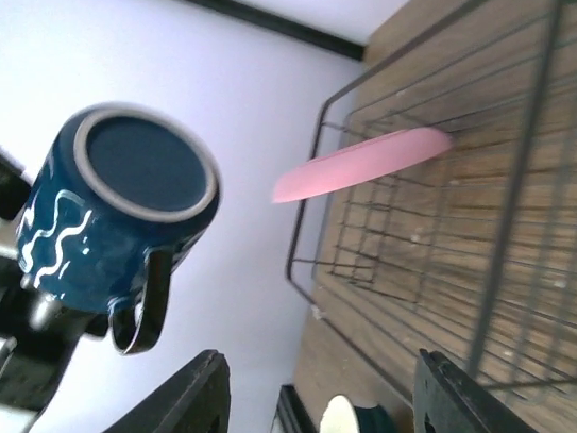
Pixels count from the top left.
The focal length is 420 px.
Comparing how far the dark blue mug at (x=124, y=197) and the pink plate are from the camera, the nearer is the dark blue mug.
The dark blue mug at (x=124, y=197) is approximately 7.8 cm in width.
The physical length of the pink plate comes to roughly 17.9 cm.
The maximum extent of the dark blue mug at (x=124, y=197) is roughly 11.5 cm.
